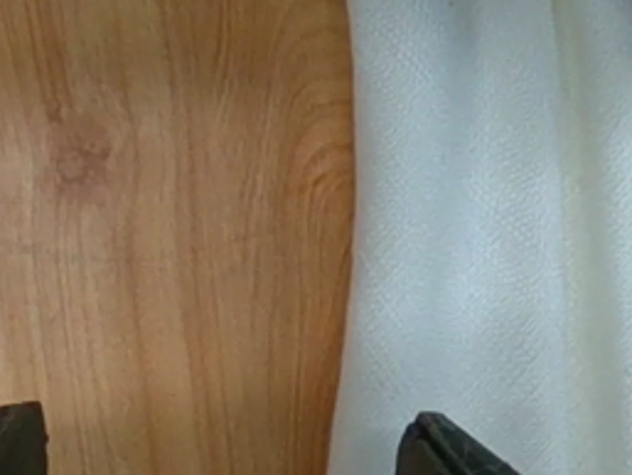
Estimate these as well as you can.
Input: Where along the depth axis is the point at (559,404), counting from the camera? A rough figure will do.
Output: 200 mm
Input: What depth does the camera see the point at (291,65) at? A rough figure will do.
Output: 200 mm
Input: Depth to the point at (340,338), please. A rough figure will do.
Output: 198 mm
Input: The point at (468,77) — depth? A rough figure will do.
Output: 199 mm
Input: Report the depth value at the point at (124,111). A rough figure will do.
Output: 191 mm
